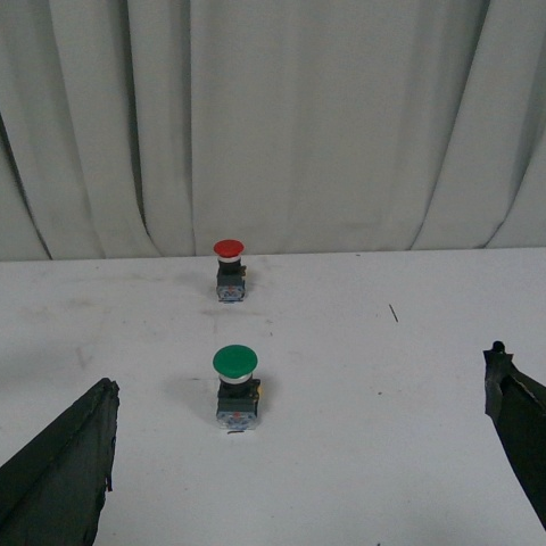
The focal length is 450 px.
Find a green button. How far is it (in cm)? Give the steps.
Position in the image: (236, 361)
Endpoints: (213, 361), (257, 361)
Size in pixels = 257 - 213 = 44 px
True size ≈ 3.8 cm
Distance = focal length × true size / size in pixels = 450 × 3.8 / 44 = 38.9 cm
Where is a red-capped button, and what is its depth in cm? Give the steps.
Position in the image: (230, 247)
Endpoints: (214, 248), (243, 248)
Size in pixels = 243 - 214 = 29 px
True size ≈ 3.7 cm
Distance = focal length × true size / size in pixels = 450 × 3.7 / 29 = 57.4 cm
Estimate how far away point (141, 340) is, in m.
0.54
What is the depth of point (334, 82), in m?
0.55
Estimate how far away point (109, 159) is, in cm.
59.8
